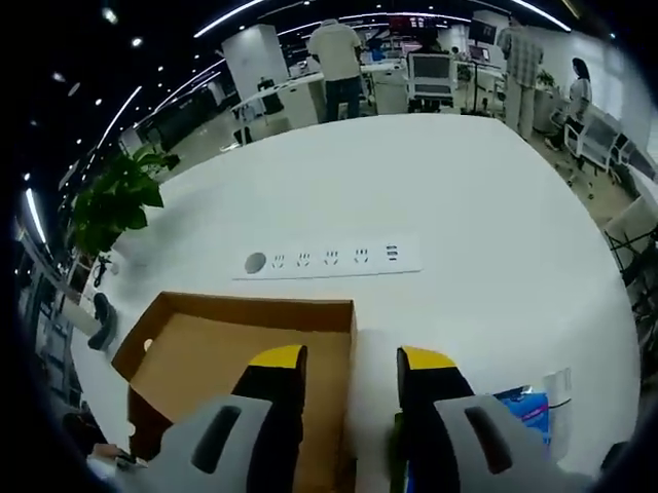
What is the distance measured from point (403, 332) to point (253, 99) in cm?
334.7

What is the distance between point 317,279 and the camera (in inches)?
11.32

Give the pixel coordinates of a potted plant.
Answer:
(113, 200)

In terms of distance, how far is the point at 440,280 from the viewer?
0.250m

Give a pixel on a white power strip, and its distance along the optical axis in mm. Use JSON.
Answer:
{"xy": [324, 259], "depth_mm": 305}

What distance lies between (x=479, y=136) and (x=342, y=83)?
6.754 ft

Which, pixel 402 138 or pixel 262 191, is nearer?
pixel 262 191

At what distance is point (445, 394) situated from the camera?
60 mm

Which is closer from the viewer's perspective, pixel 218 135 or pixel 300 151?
pixel 300 151

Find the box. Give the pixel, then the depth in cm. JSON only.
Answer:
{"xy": [236, 349], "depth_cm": 20.6}

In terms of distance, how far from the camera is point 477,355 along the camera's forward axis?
185 millimetres

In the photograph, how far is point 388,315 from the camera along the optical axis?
9.40 inches

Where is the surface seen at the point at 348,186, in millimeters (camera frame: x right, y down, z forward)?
(4, -123, 402)

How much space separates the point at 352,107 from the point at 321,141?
6.746ft

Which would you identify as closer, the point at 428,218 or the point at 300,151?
the point at 428,218

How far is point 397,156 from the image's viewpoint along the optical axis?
17.34 inches

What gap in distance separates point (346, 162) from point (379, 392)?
44.0cm

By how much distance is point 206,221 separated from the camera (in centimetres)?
44.5

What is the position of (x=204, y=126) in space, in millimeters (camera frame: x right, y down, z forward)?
(-3919, -3427, 4280)

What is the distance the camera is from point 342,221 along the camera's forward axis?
1.133 ft
